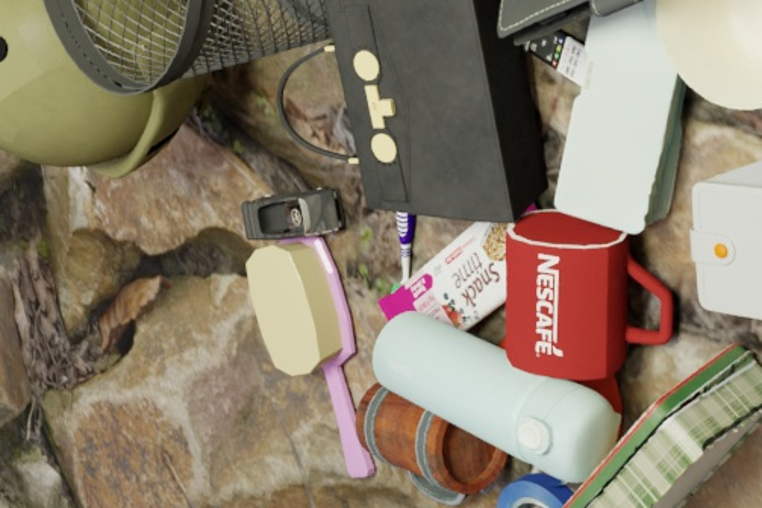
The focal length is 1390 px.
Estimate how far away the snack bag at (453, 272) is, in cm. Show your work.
Edges: (392, 318), (506, 224)
Actual size across the view: about 11.7 cm
Size in pixels = sqrt((506 - 392)^2 + (318 - 224)^2) = 148 px
Depth = focal length * actual size / size in pixels = 1390 * 11.7 / 148 = 109.9 cm
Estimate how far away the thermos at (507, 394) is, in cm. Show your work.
Edges: (375, 340), (609, 450)
Actual size across the view: about 18.8 cm
Size in pixels = sqrt((609 - 375)^2 + (450 - 340)^2) = 259 px
Depth = focal length * actual size / size in pixels = 1390 * 18.8 / 259 = 100.9 cm
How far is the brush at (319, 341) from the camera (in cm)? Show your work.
Edges: (281, 242), (351, 477)
Actual size across the view: about 22.1 cm
Size in pixels = sqrt((351 - 281)^2 + (477 - 242)^2) = 245 px
Depth = focal length * actual size / size in pixels = 1390 * 22.1 / 245 = 125.4 cm
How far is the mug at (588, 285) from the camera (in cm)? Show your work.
Edges: (580, 218), (581, 383)
Actual size across the view: about 11.5 cm
Size in pixels = sqrt((581 - 580)^2 + (383 - 218)^2) = 165 px
Depth = focal length * actual size / size in pixels = 1390 * 11.5 / 165 = 96.9 cm
